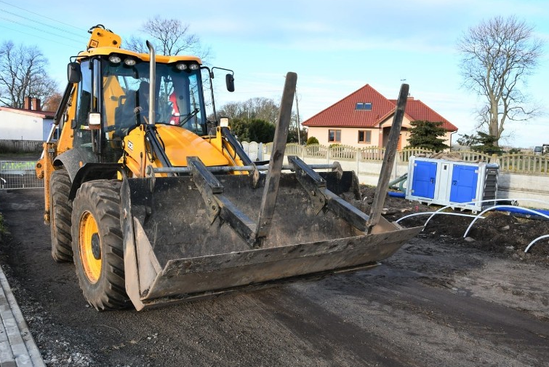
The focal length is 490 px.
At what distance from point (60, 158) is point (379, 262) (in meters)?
4.38

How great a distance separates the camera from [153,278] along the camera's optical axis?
3733 millimetres

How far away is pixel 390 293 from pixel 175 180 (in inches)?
117

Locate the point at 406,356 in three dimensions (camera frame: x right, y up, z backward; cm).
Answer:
(111, -145, -418)

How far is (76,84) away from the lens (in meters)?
6.99

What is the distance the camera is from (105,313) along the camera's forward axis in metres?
4.92

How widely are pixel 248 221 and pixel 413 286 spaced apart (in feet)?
10.1

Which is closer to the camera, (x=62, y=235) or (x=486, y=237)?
(x=62, y=235)

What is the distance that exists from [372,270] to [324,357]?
9.86ft

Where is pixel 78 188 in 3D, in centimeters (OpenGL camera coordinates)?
(-223, -5, -558)

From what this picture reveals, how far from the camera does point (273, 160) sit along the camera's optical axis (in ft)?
12.1

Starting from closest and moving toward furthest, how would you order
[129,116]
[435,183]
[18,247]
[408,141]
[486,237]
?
[129,116], [18,247], [486,237], [435,183], [408,141]

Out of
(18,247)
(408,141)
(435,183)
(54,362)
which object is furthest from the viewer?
(408,141)

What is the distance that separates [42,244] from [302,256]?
5722 mm

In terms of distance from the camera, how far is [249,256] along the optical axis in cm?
382

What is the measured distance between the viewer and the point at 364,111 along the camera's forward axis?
4501cm

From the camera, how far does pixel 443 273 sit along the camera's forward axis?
7005mm

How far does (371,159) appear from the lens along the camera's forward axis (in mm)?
20003

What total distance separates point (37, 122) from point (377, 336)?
48.9m

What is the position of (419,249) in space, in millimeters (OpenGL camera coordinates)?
(2529, -1144, -8631)

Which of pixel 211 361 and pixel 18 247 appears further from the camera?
pixel 18 247

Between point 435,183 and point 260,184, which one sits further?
point 435,183

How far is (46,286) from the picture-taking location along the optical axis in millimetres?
5851
